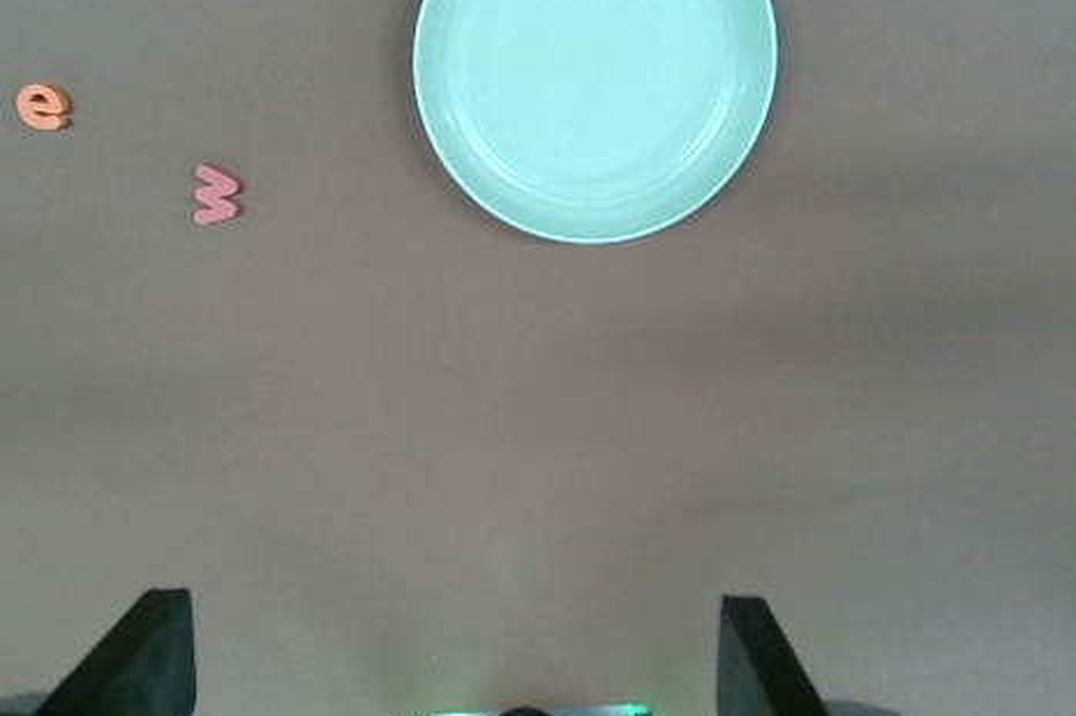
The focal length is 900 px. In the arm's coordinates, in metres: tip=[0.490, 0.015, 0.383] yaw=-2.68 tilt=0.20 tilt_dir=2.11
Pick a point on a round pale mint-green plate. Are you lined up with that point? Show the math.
Round pale mint-green plate: at (596, 42)
Where the gripper would land: (486, 197)
Gap right in the image ~ 0.063 m
Gap up in the image ~ 0.084 m
Image right, in the arm's axes = (cos(yaw), sin(yaw)) = (cos(-2.68), sin(-2.68)) = (-0.895, -0.445)
Image up, in the arm's axes = (-sin(yaw), cos(yaw)) = (0.445, -0.895)
Move = gap right * image right + gap up * image up = 0.063 * (-0.895, -0.445) + 0.084 * (0.445, -0.895) = (-0.019, -0.103) m
Goal = tip + move = (0.490, 0.015) + (-0.019, -0.103) = (0.471, -0.088) m
Distance to move = sqrt((-0.019)**2 + (-0.103)**2) = 0.105 m
Lined up (within 0.02 m)? 0.105 >= 0.02, so no
